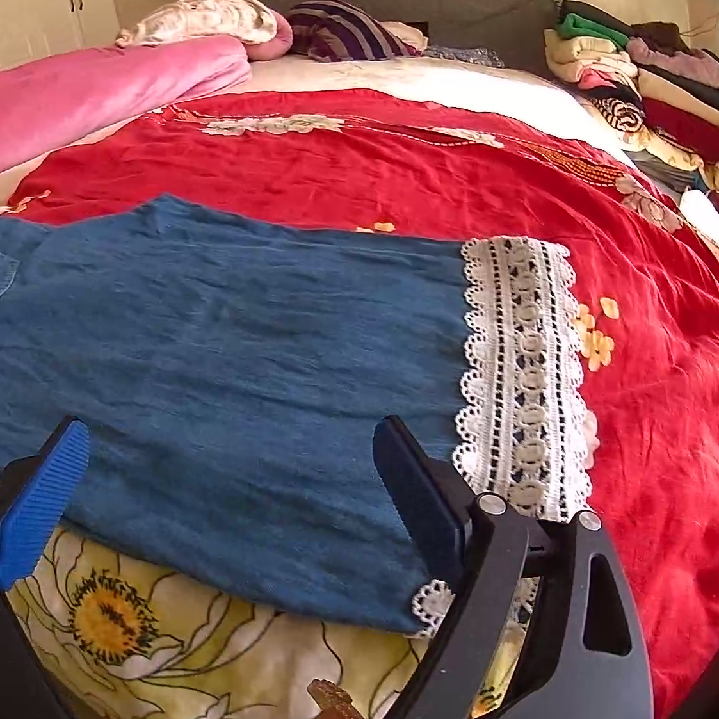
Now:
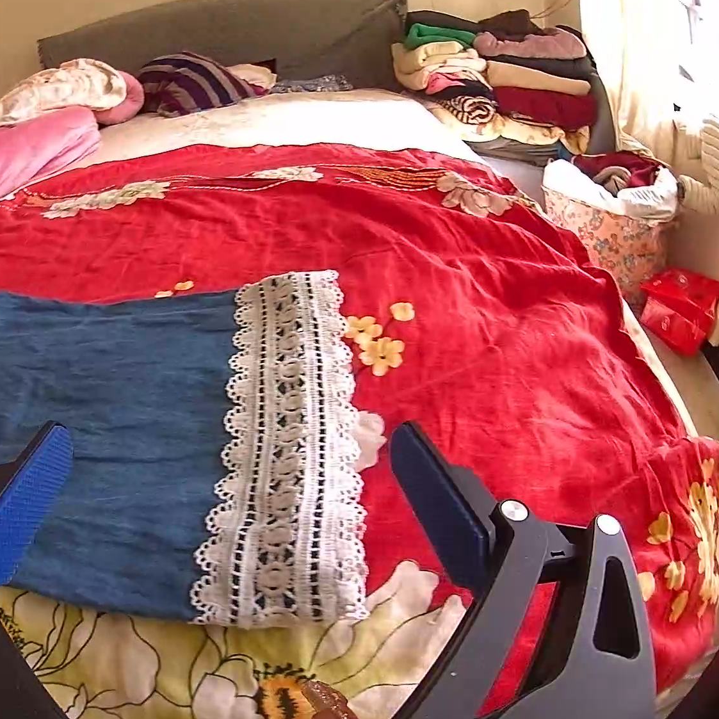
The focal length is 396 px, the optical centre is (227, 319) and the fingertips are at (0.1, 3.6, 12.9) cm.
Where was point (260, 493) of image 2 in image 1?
[501, 481]
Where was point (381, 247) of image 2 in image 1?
[583, 234]
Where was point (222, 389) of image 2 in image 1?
[458, 347]
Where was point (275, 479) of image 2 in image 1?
[517, 466]
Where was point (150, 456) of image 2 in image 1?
[368, 411]
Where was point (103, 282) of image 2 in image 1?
[286, 206]
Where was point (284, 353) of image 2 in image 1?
[522, 323]
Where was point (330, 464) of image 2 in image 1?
[568, 459]
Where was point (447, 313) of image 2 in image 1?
[642, 320]
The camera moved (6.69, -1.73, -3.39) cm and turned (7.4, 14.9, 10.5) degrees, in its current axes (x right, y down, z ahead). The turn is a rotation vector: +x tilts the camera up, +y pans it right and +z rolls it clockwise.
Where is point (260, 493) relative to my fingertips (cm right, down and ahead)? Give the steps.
In image 1: (501, 481)
Lens distortion: too large to triangulate
Estimated depth ≈ 16.3 cm
Right of the camera ≈ 1.5 cm
Down from the camera ≈ 7.7 cm
From the fingertips = (right, down, depth) - fingertips = (1.5, 7.7, 16.3) - (0.1, 3.6, 12.9) = (1.4, 4.1, 3.4) cm
Between the fingers? no
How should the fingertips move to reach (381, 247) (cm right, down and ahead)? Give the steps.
In image 1: (583, 234)
Lens distortion: too large to triangulate
Estimated depth ≈ 30.7 cm
Right of the camera ≈ 12.8 cm
Down from the camera ≈ -6.0 cm
From the fingertips = (right, down, depth) - fingertips = (12.8, -6.0, 30.7) - (0.1, 3.6, 12.9) = (12.7, -9.6, 17.8) cm
Between the fingers? no
